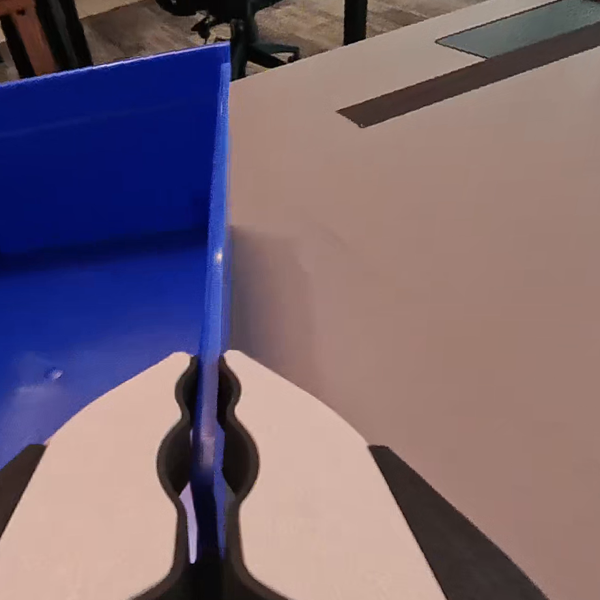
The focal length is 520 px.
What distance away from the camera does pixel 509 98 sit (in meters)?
0.51

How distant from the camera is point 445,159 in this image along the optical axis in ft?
1.42

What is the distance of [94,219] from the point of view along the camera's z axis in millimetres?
345

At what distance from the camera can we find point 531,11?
0.69 meters

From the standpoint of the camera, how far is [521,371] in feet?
0.85
